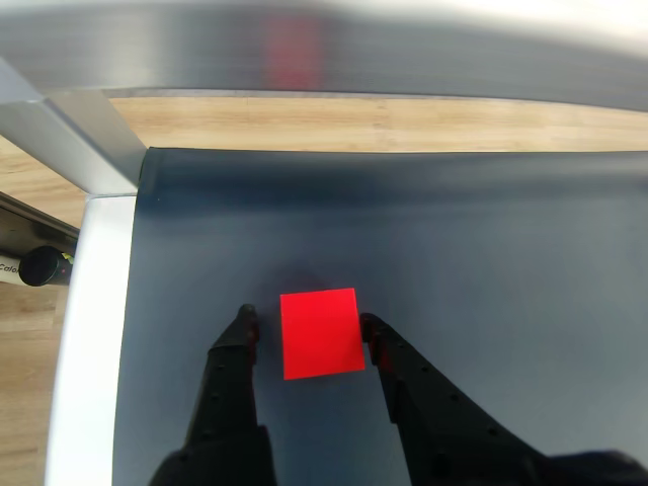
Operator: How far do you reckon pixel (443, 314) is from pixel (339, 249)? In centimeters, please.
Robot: About 7.6cm.
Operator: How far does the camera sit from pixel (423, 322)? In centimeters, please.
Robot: About 15.2cm.
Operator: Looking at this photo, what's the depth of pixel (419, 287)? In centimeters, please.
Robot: About 15.8cm.
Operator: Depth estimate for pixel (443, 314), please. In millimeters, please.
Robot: About 154mm.
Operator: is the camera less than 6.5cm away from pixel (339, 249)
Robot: No.
